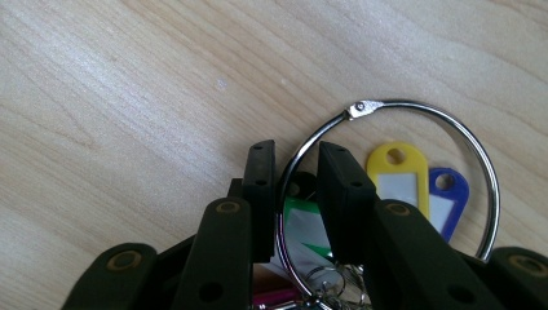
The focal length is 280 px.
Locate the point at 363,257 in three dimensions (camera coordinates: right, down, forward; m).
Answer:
(0.024, 0.027, 0.075)

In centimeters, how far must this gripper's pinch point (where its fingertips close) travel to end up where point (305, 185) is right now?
0.9

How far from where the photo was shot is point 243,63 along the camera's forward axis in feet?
0.330

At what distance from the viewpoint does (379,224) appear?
6.5cm

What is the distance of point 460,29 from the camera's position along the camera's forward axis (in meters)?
0.101

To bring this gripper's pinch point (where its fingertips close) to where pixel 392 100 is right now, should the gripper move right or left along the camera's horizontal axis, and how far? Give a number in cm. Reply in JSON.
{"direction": "right", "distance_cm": 3.5}

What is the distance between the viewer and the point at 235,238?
0.060m

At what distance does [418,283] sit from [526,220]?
11.4 centimetres

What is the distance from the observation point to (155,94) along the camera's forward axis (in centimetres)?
10.2

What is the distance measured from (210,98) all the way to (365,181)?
2.45 inches

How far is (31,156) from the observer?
0.345 ft

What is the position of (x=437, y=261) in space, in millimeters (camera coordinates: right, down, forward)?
(31, 20, 53)

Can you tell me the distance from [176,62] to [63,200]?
7.1 centimetres

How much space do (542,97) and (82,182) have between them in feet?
0.597

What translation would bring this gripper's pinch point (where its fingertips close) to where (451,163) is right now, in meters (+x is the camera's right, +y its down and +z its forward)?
(0.063, -0.003, 0.001)

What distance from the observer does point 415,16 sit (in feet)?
0.325

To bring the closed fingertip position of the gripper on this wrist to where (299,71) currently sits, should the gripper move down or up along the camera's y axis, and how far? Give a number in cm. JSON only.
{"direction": "up", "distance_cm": 3.7}

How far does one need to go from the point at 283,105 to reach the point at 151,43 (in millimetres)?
51

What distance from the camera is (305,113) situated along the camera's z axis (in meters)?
0.106

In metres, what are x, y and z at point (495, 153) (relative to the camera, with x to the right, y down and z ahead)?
(0.090, -0.001, 0.113)

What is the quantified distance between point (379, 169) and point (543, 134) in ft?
0.230

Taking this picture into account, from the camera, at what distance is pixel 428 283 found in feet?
0.156
